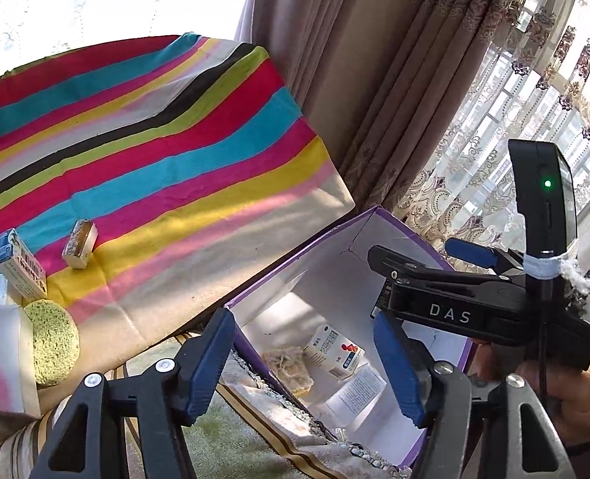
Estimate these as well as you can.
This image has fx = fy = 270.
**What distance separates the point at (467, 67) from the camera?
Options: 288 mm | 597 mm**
597 mm

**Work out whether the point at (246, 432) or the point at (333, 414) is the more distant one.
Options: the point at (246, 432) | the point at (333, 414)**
the point at (333, 414)

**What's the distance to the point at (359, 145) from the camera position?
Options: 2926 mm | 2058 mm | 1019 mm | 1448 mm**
1019 mm

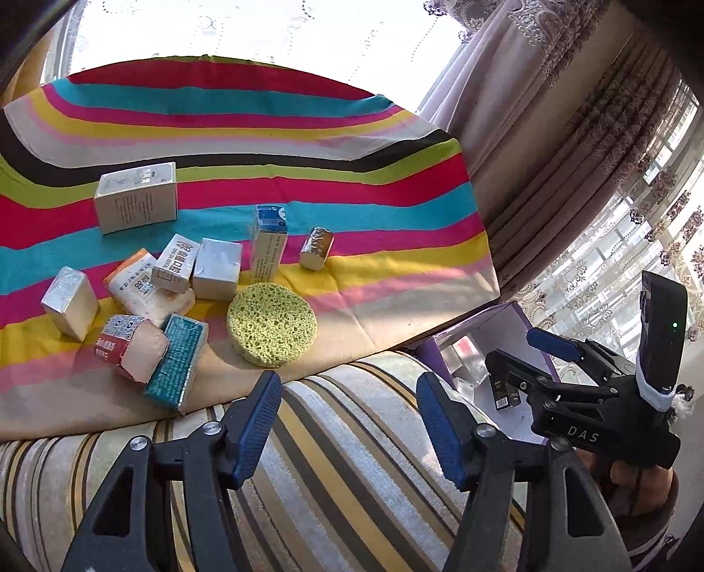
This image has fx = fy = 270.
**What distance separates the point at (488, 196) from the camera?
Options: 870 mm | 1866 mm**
870 mm

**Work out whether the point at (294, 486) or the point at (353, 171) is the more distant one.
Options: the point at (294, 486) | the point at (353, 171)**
the point at (353, 171)

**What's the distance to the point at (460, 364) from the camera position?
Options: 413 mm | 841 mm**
413 mm

